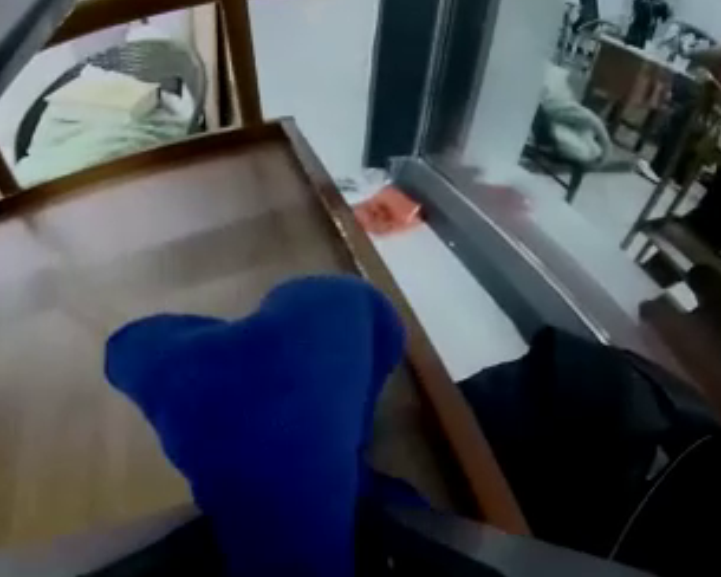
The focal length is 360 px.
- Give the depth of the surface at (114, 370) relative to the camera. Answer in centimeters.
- 9 cm
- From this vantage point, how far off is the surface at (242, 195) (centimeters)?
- 23 cm
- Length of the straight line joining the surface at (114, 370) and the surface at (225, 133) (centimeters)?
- 24 cm
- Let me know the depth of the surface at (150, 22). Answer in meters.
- 1.12 m
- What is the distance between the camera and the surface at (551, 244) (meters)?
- 0.63 m
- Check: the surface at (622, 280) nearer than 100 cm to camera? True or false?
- true
